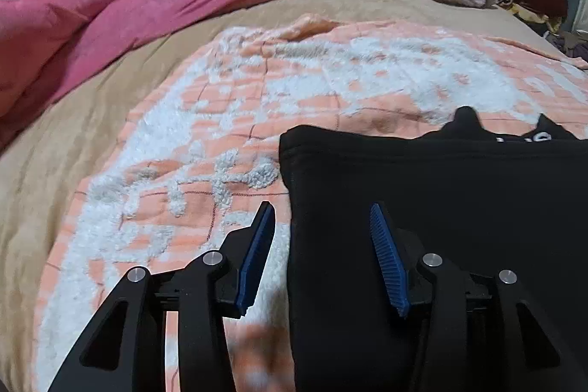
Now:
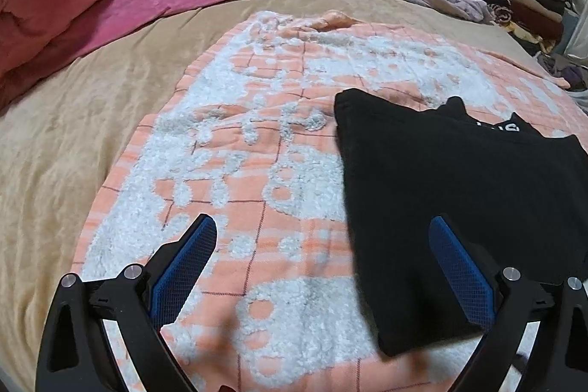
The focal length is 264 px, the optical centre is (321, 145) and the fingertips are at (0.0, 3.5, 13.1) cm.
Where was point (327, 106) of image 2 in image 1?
[278, 149]
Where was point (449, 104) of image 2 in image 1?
[456, 120]
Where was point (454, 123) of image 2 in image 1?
[466, 148]
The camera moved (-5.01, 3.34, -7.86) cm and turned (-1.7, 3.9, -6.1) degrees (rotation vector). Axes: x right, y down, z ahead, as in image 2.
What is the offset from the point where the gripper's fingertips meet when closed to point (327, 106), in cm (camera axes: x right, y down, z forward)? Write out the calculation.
Same point in image 1: (278, 149)
Lens distortion: small
Corrected for the turn = (278, 149) rotated by (1.7, -3.9, 6.1) degrees = (260, 136)
Disparity in x = 260 - 327 = -67 px
Pixels from centre = 260 - 321 = -61 px
Depth = (focal length * move right - pixels from centre * move ahead) / disparity = (264 * (-5.01) - (-61) * (-7.86)) / (-67) = (-1322.64 - 479.46) / (-67) = -1802.1 / (-67) = 26.9 cm
Right of the camera = (x - centre x) * depth / focal length = (327 - 321) * 26.9 / 264 = 0.6 cm
Down from the camera = (y - centre y) * depth / focal length = (106 - 145) * 26.9 / 264 = -4.0 cm
Offset = (right, down, depth) - fingertips = (0.6, -4.0, 26.9) - (0.0, 3.5, 13.1) = (0.6, -7.5, 13.8) cm
Would the fingertips close on that exact spot? no
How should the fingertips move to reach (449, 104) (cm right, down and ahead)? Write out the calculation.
Same point in image 1: (456, 120)
Lens distortion: too large to triangulate
Depth ≈ 28.5 cm
Right of the camera ≈ 15.2 cm
Down from the camera ≈ -4.9 cm
Offset = (right, down, depth) - fingertips = (15.2, -4.9, 28.5) - (0.0, 3.5, 13.1) = (15.2, -8.4, 15.4) cm
Would the fingertips close on that exact spot? no
